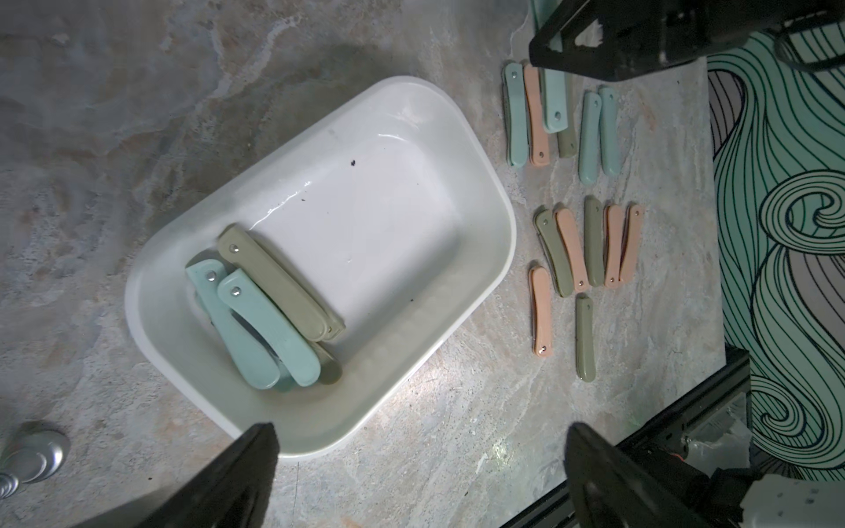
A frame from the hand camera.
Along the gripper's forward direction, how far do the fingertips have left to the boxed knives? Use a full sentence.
Looking down the gripper's axis, the fingertips are behind the boxed knives by 13.0 centimetres.
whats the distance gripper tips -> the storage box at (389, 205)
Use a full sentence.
The distance from the fingertips to the storage box is 20.1 centimetres.
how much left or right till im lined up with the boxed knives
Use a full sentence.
The lateral shift required before the jaws line up with the boxed knives is 10.2 centimetres left.
